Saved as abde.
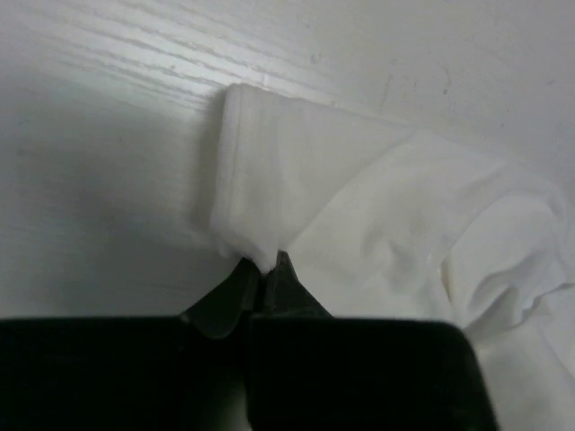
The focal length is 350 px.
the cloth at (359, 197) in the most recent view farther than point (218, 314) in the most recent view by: 78 mm
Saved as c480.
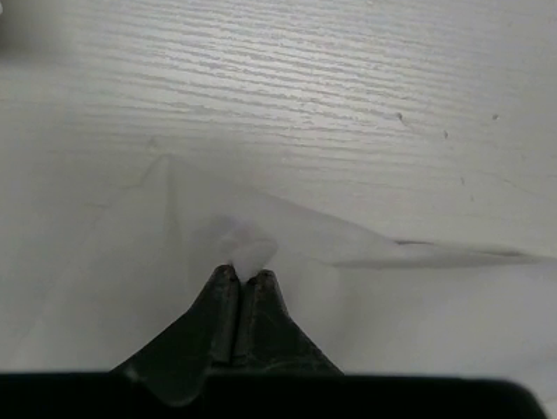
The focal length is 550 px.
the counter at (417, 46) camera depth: 201 mm
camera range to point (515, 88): 207 mm
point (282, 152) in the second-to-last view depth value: 142 mm
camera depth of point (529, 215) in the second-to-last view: 195 mm
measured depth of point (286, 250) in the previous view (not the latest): 150 mm
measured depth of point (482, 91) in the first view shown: 169 mm
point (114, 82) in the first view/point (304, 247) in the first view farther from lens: point (304, 247) in the first view
